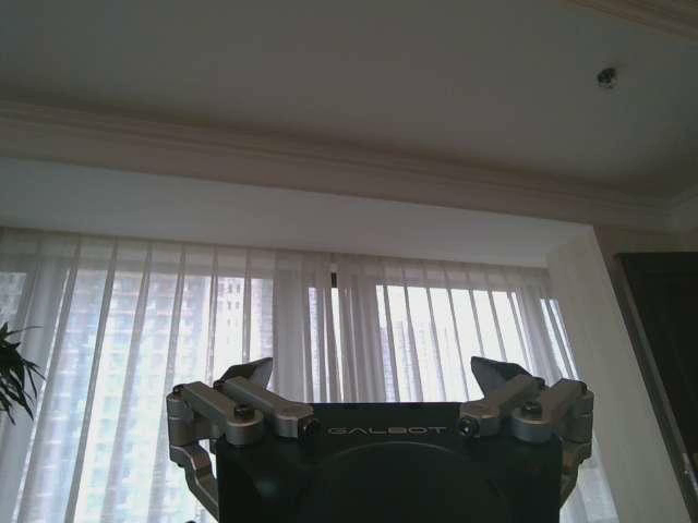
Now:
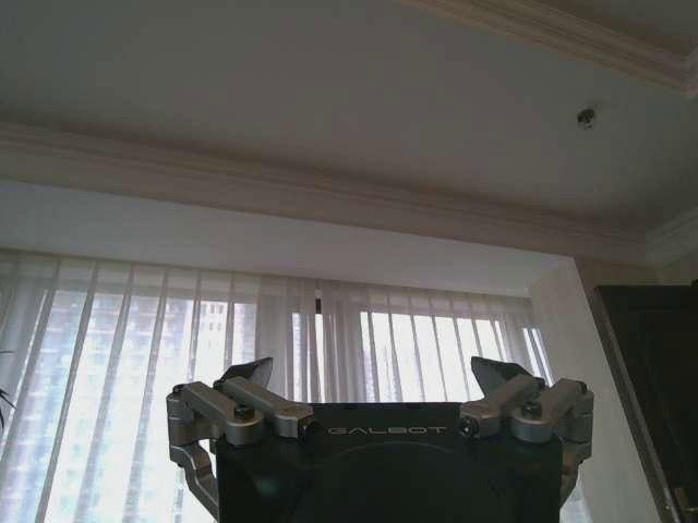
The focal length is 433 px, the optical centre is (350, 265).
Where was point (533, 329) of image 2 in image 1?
[551, 300]
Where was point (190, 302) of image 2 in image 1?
[207, 279]
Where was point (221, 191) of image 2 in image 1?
[234, 166]
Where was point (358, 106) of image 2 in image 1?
[368, 74]
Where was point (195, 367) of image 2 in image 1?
[215, 347]
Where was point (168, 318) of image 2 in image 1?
[187, 297]
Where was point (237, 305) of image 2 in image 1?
[253, 282]
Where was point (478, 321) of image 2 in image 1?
[494, 294]
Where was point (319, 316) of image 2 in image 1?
[334, 291]
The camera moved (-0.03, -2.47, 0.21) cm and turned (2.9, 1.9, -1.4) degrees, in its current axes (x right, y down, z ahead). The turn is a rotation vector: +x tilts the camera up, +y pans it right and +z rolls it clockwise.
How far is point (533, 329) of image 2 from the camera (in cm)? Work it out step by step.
Match in image 1: (551, 300)
Lens distortion: small
Without the rotation = (551, 300) rotated by (-2.9, -1.9, 1.4) degrees = (534, 326)
Shift in y = 326 - 329 = -3 px, too small to triangulate
Depth by eye: about 336.9 cm
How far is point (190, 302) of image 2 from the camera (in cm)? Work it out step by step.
Match in image 1: (207, 279)
Lens distortion: small
Without the rotation = (207, 279) rotated by (-2.9, -1.9, 1.4) degrees = (190, 298)
Shift in y = 298 - 302 = -4 px, too small to triangulate
Depth by eye: about 253.4 cm
